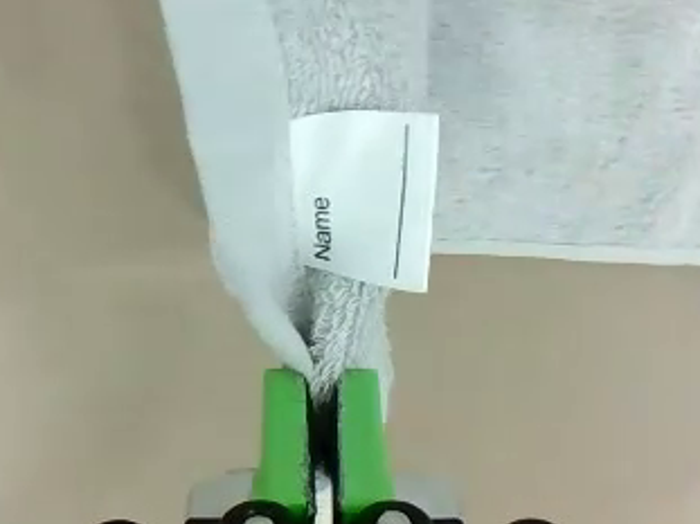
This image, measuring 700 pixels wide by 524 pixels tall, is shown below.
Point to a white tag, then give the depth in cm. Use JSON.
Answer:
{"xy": [368, 201], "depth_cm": 15.3}

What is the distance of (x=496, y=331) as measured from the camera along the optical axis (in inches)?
11.46

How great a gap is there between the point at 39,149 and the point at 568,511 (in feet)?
0.88

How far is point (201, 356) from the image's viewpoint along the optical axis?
0.28 meters

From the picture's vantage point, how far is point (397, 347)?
11.40 inches

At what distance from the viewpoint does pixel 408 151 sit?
152mm

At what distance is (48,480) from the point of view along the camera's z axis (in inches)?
12.14

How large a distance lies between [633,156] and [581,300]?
0.06 meters

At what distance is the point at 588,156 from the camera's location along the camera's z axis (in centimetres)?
25.9

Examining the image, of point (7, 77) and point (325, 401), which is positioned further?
point (7, 77)

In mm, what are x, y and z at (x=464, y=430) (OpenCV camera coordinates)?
(45, 66, 314)

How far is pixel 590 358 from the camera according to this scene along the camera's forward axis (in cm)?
30.3

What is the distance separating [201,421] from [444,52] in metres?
0.16

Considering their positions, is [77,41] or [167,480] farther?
[167,480]

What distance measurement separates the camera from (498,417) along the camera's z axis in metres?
0.31

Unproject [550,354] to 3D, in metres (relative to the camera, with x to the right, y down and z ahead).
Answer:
(0.075, 0.035, 0.299)

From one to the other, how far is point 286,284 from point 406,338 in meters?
0.14

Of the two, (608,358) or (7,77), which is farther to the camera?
(608,358)
